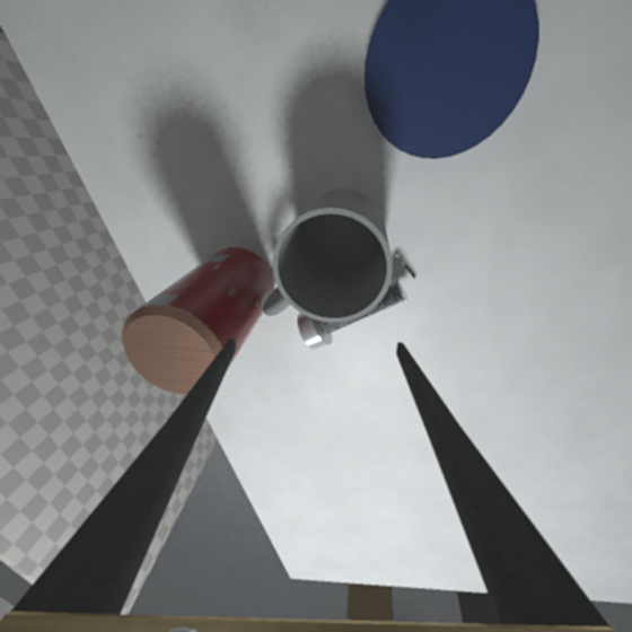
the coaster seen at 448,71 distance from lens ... 20 cm.
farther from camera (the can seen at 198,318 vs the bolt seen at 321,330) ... The bolt.
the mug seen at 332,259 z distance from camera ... 27 cm.
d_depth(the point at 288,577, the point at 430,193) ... 193 cm.
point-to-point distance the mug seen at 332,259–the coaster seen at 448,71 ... 14 cm.
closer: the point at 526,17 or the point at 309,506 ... The point at 526,17.
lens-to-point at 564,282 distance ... 25 cm.
